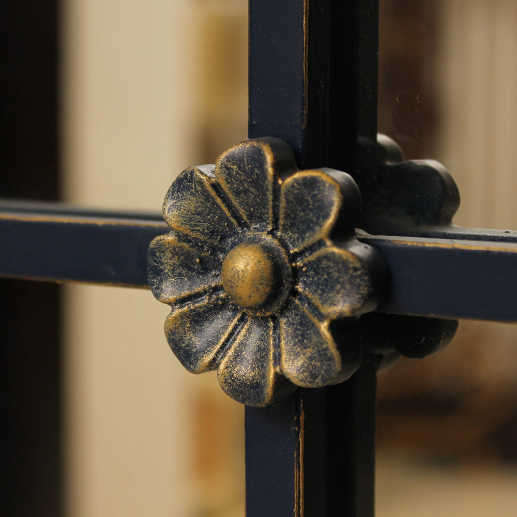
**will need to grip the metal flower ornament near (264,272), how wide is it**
0.062 m.

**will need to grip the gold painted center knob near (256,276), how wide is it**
0.018 m.

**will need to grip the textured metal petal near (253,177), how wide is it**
0.019 m.

